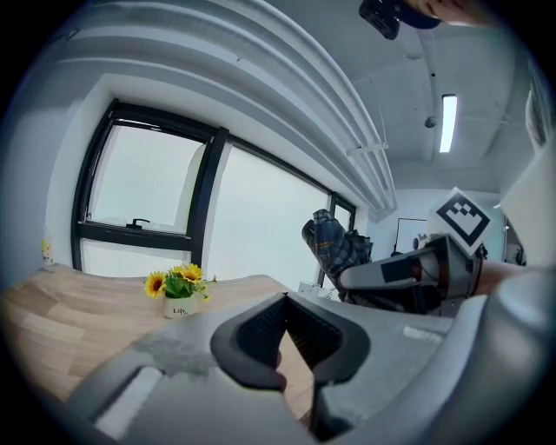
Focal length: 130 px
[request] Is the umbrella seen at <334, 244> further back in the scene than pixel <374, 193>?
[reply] No
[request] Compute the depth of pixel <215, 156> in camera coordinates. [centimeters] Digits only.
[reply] 82.7
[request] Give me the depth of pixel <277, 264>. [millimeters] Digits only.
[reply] 1361
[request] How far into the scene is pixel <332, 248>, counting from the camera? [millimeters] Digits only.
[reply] 165
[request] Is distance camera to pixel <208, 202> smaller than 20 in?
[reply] No
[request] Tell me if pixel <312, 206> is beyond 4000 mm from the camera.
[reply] No
